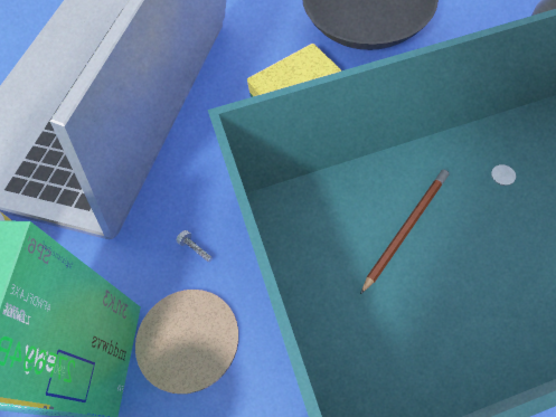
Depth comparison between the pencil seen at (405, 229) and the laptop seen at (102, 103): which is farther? the pencil
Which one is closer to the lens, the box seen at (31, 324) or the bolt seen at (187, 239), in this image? the box
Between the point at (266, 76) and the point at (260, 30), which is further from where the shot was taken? the point at (260, 30)
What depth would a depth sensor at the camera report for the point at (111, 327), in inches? 13.5 inches
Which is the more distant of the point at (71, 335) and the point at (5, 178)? the point at (5, 178)
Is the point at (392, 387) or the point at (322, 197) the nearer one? the point at (392, 387)
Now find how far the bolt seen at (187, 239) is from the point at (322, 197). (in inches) 5.2 inches
